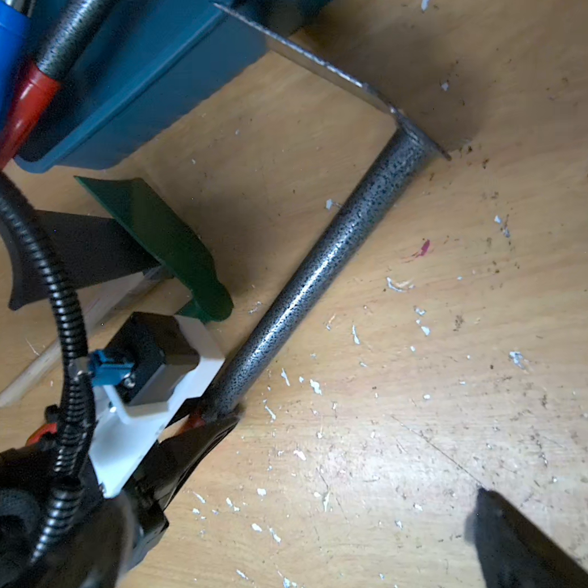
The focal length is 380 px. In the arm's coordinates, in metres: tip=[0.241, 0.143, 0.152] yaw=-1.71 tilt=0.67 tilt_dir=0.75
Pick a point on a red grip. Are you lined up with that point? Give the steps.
Red grip: pixel (39, 87)
Where the gripper would land if lowered vertically: (425, 380)
Error right in the image ≈ -0.250 m
Error up in the image ≈ 0.176 m
Image right, in the arm's axes = (cos(yaw), sin(yaw)) = (cos(-1.71), sin(-1.71)) = (-0.139, -0.990)
Image up, in the arm's axes = (-sin(yaw), cos(yaw)) = (0.990, -0.139)
Move = error right × image right + error up × image up = -0.250 × (-0.139, -0.990) + 0.176 × (0.990, -0.139) = (0.209, 0.223) m
Goal = tip + move = (0.241, 0.143) + (0.209, 0.223) = (0.450, 0.366) m
Distance to move = √(0.209² + 0.223²) = 0.306 m
Lined up (within 0.02 m)? 0.306 ≥ 0.02, so no
